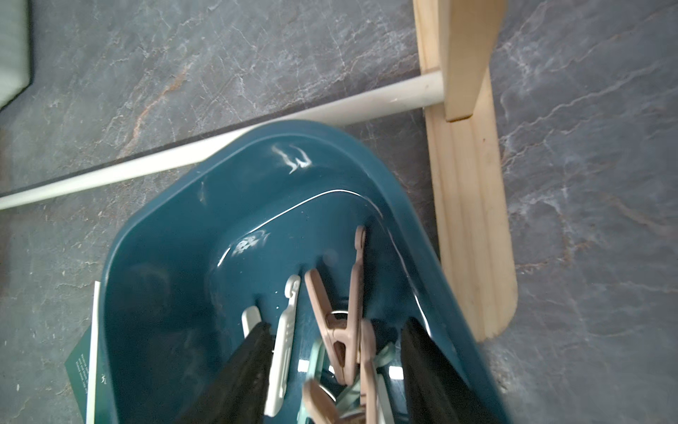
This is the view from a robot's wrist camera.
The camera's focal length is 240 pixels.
quick check: the spot at <115, 62> or the spot at <236, 190> closer to cam? the spot at <236, 190>
How far would I have to move to get from the spot at <584, 48> to the spot at <115, 62> in a straight line? (in meters) about 0.376 m
From this vantage point, how far off is the spot at <584, 48>? (in meters) about 0.111 m
Of the spot at <186, 257> and the spot at <460, 39>, which one is farther from the camera? the spot at <186, 257>
how far away is the spot at <477, 315> from the camera in this shot
(in meters) about 0.108 m
Please tell me the depth of the spot at <191, 68> as seen from the camera. (in meters) about 0.205 m
